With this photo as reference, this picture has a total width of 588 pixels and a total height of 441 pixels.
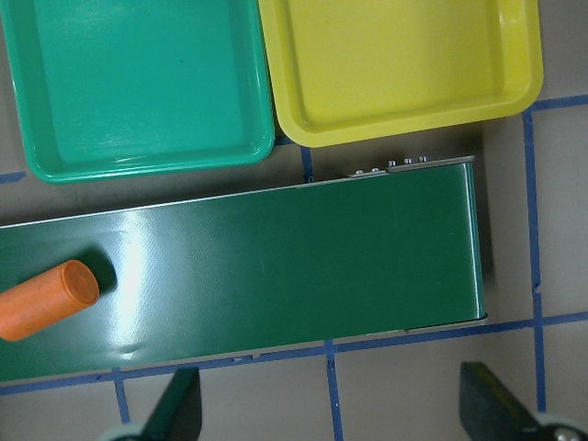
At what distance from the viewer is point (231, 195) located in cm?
39.0

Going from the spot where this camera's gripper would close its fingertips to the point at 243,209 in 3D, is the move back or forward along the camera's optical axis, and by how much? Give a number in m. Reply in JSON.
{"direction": "forward", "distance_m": 0.231}

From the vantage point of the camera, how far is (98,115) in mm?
444

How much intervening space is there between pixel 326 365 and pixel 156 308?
200 mm

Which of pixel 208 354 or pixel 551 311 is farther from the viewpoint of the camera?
pixel 551 311

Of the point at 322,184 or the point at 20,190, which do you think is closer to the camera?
the point at 322,184

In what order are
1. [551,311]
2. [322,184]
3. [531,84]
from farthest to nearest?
[551,311], [531,84], [322,184]

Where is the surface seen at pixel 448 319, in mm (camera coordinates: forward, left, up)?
(404, -145, -93)

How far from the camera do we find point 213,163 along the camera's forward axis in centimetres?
42.8

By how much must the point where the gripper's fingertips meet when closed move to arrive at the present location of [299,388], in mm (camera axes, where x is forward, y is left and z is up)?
(326, 8, -133)

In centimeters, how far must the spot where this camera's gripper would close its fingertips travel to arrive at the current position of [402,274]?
25.5

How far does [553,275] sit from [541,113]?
0.18 meters

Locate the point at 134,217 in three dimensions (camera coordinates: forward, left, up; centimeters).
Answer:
(39.3, 14.8, 0.3)

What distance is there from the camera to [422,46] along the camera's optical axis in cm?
43.6

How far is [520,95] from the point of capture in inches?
16.48

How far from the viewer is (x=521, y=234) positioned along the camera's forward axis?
1.522 ft

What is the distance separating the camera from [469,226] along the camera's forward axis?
395 millimetres

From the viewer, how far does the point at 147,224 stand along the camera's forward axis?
0.39 metres

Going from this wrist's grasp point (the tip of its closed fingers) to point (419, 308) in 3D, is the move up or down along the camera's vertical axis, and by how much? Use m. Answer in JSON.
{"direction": "down", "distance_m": 0.025}

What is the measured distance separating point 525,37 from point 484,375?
1.290ft

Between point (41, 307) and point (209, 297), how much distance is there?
0.15 meters

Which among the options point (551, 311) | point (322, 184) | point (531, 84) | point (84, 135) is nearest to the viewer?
point (322, 184)

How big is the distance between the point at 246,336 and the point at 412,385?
21.2 centimetres

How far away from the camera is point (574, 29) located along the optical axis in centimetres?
43.5

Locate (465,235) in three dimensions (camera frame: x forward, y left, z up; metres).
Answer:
(0.396, -0.157, -0.014)

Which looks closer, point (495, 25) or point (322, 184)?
point (322, 184)

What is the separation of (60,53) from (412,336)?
18.89 inches
